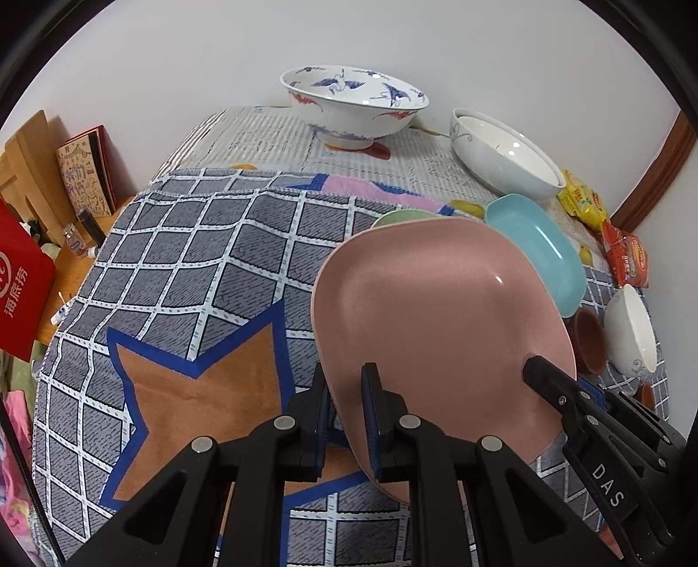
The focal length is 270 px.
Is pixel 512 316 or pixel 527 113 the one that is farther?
pixel 527 113

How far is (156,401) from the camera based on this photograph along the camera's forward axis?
11.8cm

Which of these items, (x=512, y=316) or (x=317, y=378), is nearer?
(x=317, y=378)

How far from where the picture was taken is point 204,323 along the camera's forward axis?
13.9cm

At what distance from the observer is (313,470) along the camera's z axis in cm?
6.5

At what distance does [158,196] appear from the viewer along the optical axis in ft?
0.68

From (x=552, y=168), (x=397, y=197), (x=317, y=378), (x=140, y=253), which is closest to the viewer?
(x=317, y=378)

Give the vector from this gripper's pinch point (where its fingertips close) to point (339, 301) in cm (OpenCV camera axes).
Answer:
(-0.3, -3.6, 0.5)

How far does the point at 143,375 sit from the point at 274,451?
11.2cm

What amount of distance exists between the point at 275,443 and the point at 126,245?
0.749 ft

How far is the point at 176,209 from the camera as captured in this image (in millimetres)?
200

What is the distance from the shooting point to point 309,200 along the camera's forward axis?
8.51 inches

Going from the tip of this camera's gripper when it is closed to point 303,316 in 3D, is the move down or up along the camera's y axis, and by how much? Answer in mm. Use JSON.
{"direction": "up", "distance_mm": 26}

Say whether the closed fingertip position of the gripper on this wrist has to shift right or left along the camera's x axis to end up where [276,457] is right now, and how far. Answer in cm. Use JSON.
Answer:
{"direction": "left", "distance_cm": 1.9}

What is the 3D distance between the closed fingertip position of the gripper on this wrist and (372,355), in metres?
0.02

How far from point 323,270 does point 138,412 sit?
13.7cm

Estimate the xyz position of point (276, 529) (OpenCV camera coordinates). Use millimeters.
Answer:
(-16, 51, 43)

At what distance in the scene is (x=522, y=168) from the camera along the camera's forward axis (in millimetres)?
230

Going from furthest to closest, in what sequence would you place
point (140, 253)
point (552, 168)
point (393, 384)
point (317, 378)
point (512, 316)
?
point (552, 168) → point (140, 253) → point (512, 316) → point (393, 384) → point (317, 378)

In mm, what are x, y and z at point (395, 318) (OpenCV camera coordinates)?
(27, 8, 144)

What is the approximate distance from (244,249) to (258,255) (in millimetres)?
11

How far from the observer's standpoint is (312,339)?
16.2 cm

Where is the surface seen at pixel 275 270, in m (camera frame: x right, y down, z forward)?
(-0.048, -0.023, 0.182)

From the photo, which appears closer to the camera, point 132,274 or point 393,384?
point 393,384

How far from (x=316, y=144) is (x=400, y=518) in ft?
1.23

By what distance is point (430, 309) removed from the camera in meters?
0.15

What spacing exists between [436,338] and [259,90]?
1.440 ft
